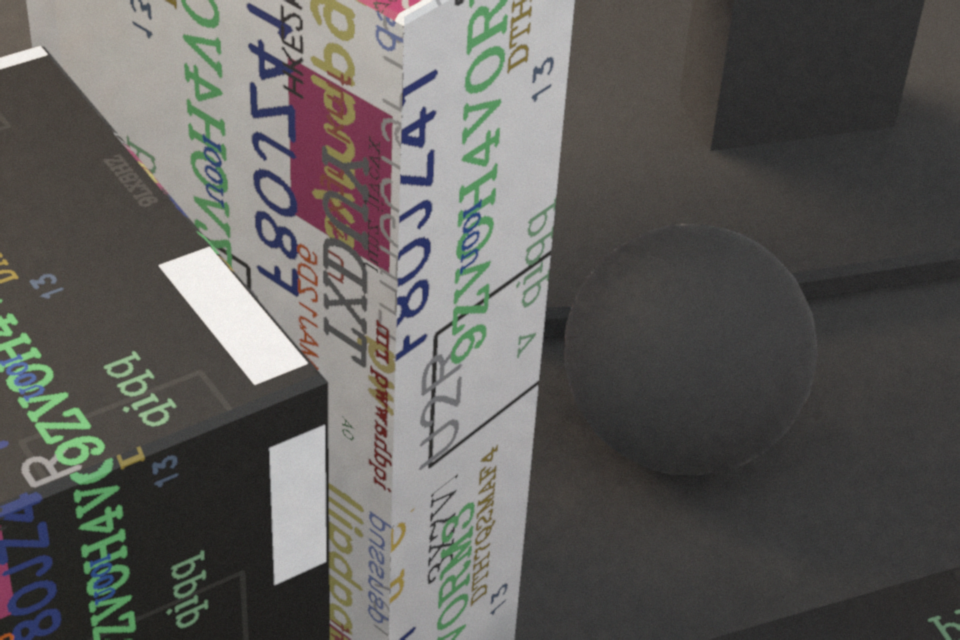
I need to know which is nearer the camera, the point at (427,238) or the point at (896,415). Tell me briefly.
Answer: The point at (427,238) is closer to the camera.
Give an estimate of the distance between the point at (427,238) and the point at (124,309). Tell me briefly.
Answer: I get 10.4 cm.
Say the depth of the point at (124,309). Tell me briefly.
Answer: The depth is 19.8 cm.
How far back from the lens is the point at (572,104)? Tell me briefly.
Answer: The camera is 53.3 cm from the point at (572,104).
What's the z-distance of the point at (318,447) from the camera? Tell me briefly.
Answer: 19.8 cm or so.
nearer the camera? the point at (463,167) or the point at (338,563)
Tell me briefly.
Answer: The closer one is the point at (463,167).
